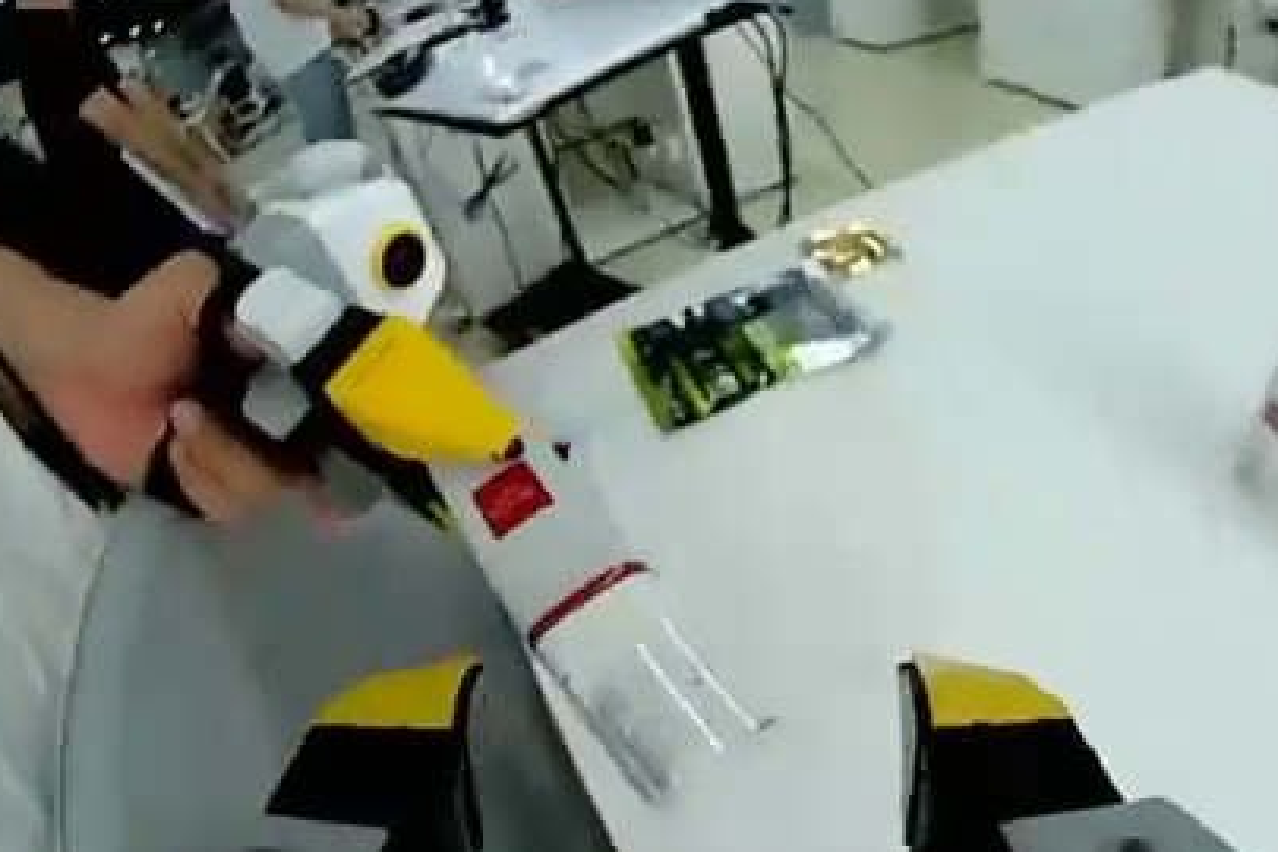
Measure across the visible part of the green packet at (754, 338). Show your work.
True size ≈ 15.5 cm
Edge pixels: (638, 385), (849, 300)
Apparent size = √((849 − 638)² + (385 − 300)²) = 227 px
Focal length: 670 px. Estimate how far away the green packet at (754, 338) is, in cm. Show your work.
Depth = focal length × true size / apparent size = 670 × 15.5 / 227 = 45.7 cm
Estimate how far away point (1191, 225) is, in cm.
43.7
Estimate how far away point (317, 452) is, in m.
0.201
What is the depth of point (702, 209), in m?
2.103
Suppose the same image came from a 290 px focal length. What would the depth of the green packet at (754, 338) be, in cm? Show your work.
Depth = focal length × true size / apparent size = 290 × 15.5 / 227 = 19.8 cm
